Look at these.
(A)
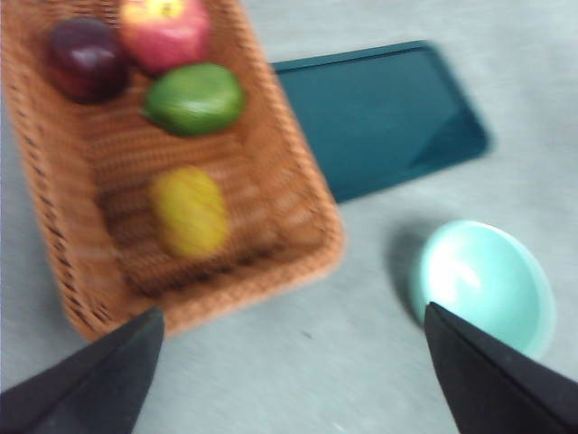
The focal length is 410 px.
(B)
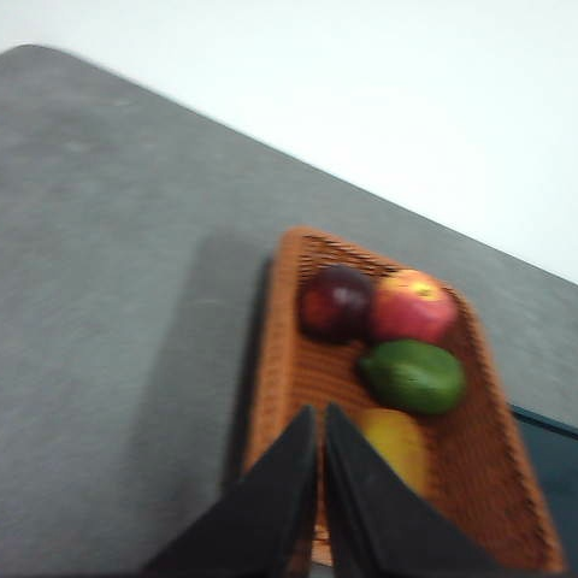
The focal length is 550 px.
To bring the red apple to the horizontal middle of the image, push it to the left.
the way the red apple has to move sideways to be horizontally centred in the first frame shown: right.
